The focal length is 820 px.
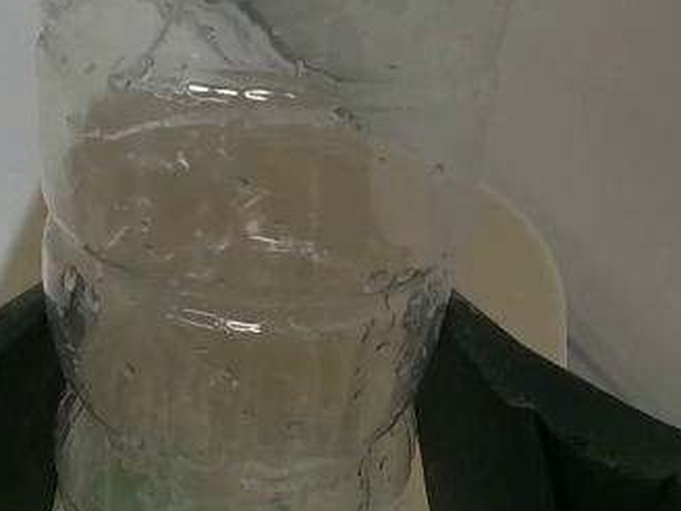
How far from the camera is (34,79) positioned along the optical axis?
1.872 ft

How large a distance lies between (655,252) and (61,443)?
46.6cm

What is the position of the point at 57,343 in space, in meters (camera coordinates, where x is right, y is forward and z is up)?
(-0.045, 0.127, -0.014)

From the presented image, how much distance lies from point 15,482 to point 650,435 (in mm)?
80

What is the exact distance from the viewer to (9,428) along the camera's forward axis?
10.7 centimetres

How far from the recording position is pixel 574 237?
56.5cm

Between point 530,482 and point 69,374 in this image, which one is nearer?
point 530,482

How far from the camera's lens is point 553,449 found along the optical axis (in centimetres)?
7.7

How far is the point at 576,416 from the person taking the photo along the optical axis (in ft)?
0.283

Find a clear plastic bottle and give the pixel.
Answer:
(268, 214)

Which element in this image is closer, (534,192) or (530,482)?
(530,482)

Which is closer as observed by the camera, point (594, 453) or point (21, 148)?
point (594, 453)

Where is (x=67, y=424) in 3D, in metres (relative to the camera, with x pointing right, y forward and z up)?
(-0.043, 0.127, -0.026)

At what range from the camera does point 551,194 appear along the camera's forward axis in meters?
0.554

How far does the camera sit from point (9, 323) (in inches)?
4.45

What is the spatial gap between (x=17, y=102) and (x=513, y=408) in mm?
549

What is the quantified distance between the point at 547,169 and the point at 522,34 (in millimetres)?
98

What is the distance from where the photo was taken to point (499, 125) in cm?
54.6
